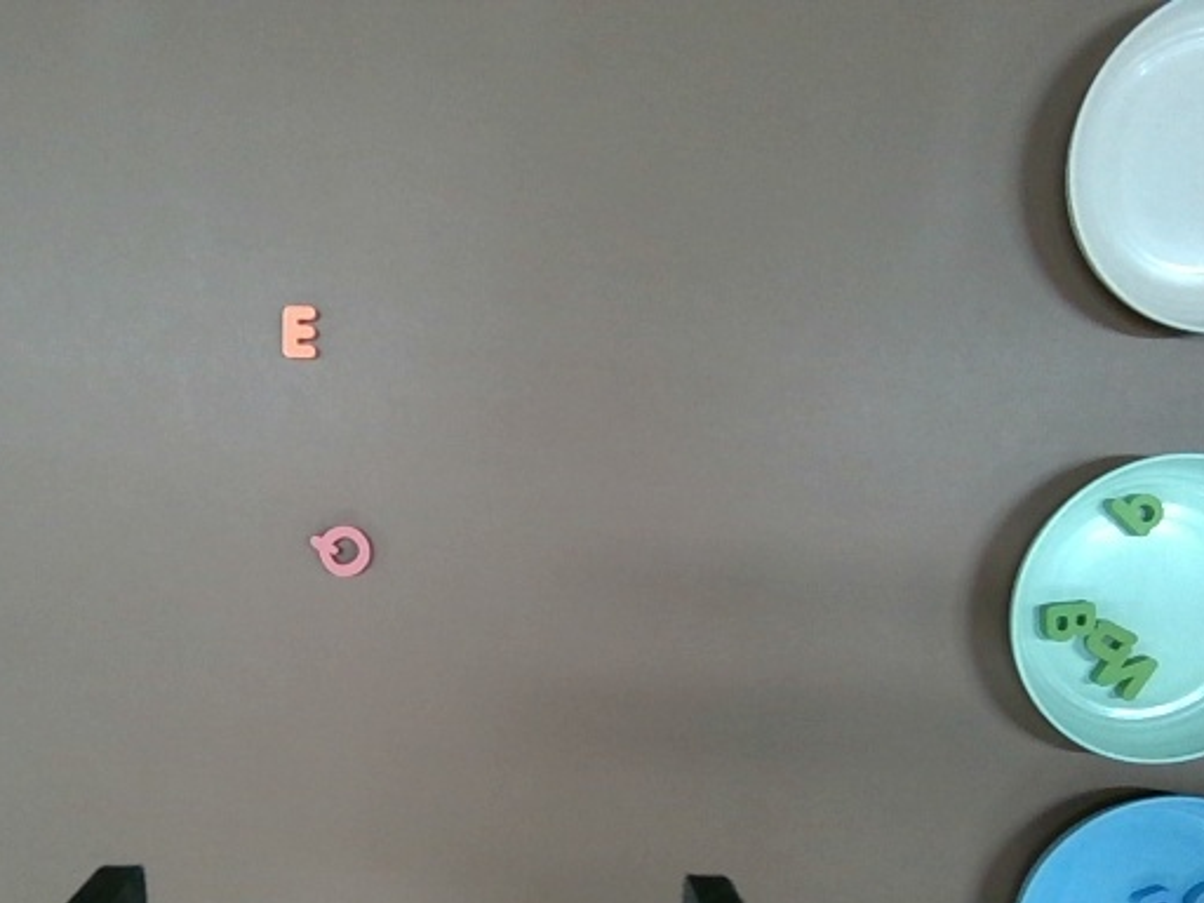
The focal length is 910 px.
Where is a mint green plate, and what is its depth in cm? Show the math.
Position in the image: (1148, 582)
Edges: (1113, 471), (1113, 756)
Apparent size = 756 - 471 = 285 px
Actual size: about 18.3 cm
Depth = focal length * actual size / apparent size = 910 * 18.3 / 285 = 58.4 cm
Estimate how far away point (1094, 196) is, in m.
0.546
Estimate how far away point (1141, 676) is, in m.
0.585
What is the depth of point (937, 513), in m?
0.584
